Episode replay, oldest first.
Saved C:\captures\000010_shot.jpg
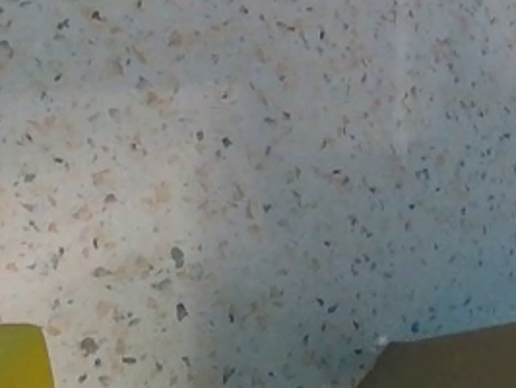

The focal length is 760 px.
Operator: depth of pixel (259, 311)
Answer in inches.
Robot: 7.3 inches.
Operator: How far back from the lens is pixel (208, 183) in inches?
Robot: 7.0 inches.
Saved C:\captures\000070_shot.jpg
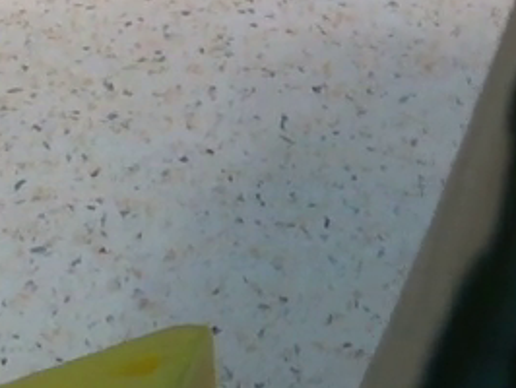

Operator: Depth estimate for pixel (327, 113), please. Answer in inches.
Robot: 9.9 inches.
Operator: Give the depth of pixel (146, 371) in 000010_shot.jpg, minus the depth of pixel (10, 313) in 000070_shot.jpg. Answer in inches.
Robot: -2.1 inches.
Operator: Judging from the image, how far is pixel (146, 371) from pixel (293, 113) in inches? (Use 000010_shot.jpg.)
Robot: 2.9 inches.
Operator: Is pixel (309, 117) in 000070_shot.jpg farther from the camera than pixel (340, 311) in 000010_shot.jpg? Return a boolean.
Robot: True
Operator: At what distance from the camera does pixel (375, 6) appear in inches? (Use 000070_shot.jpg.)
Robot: 10.9 inches.
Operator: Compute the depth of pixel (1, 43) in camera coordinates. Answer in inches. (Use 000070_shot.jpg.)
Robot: 10.9 inches.
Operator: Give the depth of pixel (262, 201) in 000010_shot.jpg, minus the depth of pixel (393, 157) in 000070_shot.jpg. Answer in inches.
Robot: -2.1 inches.
